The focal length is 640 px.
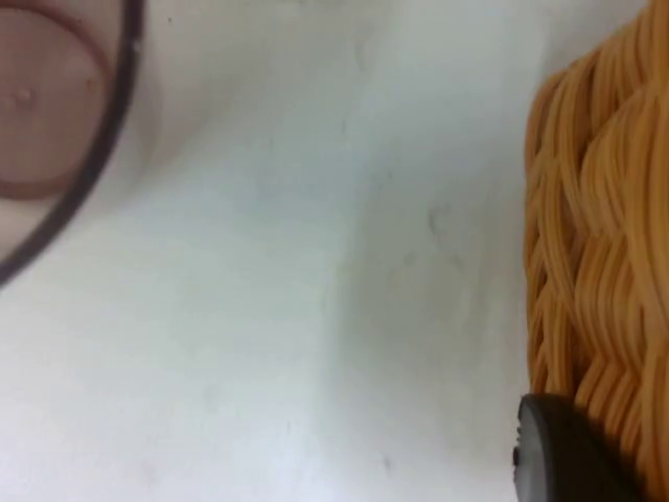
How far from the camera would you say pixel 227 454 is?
16.9 cm

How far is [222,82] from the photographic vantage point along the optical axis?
155 millimetres

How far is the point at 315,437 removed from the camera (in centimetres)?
17.4

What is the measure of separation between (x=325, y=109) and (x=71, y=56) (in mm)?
59

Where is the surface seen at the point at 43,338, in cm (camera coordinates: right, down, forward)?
(-7.1, 1.8, 15.5)

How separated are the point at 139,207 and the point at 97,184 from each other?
0.01 meters

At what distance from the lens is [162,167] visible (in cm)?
15.5

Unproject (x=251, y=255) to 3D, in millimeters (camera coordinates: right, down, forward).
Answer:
(-22, -2, 163)

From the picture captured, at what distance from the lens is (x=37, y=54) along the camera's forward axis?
0.14 meters

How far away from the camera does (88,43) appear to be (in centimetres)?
14.5

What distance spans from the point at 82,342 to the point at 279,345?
0.05 meters

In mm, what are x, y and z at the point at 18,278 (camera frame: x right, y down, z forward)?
(-75, 4, 152)

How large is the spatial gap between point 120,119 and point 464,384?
11.4cm

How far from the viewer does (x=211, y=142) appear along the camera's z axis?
0.515ft

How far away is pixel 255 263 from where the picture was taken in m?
0.16

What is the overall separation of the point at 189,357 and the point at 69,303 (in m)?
0.03

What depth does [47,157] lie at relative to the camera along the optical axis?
0.486 ft

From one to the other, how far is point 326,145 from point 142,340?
0.220 ft
